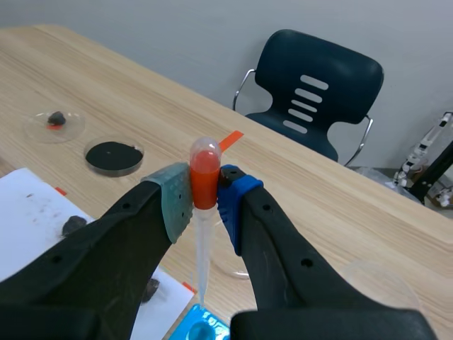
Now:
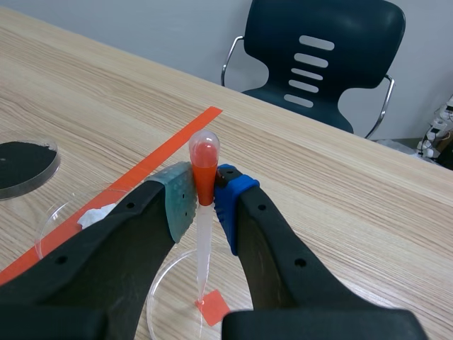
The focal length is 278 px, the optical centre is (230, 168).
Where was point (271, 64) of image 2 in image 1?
[275, 95]
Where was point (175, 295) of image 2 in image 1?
[220, 239]
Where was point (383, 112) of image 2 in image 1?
[362, 145]
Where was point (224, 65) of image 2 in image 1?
[237, 91]
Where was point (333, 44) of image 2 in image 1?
[327, 85]
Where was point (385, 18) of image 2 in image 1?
[368, 69]
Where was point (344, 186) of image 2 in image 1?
[321, 193]
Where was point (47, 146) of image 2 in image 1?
[133, 147]
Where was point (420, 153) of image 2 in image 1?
[396, 182]
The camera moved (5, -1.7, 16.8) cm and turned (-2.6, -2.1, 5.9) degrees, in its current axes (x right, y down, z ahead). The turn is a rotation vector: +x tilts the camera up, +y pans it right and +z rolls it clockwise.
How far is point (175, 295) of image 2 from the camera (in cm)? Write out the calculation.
Same point in image 1: (220, 239)
Lens distortion: small
With the camera's turn undone = (220, 239) rotated by (2.6, 2.1, -5.9) degrees = (237, 226)
Parallax in y = 226 - 295 = -69 px
Pixels from centre = 226 - 168 = 58 px
Depth = (focal length * move down - pixels from centre * move ahead) / parallax = (278 * (-1.7) - 58 * 16.8) / (-69) = (-472.6 - 974.4) / (-69) = -1447 / (-69) = 21.0 cm
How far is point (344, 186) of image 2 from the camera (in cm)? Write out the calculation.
Same point in image 1: (321, 193)
Lens distortion: small
With the camera's turn undone = (321, 193) rotated by (2.6, 2.1, -5.9) degrees = (334, 170)
Parallax in y = 170 - 186 = -16 px
Pixels from centre = 170 - 168 = 2 px
Depth = (focal length * move down - pixels from centre * move ahead) / parallax = (278 * (-1.7) - 2 * 16.8) / (-16) = (-472.6 - 33.6) / (-16) = -506.2 / (-16) = 31.6 cm
